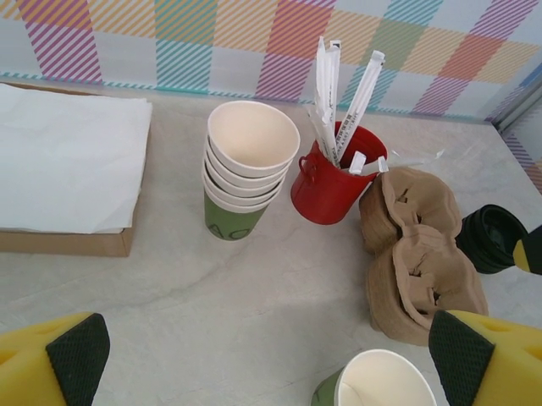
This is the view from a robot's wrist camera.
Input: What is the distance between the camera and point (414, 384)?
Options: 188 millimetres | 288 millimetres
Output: 288 millimetres
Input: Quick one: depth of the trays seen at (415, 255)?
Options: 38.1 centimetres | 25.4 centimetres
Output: 38.1 centimetres
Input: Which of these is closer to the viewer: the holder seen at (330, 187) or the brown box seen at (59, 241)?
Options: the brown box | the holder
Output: the brown box
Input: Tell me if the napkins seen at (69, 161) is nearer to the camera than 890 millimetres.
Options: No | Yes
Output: Yes
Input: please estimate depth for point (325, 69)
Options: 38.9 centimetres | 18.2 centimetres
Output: 38.9 centimetres
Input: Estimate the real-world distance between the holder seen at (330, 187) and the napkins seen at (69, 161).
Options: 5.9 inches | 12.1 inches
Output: 12.1 inches
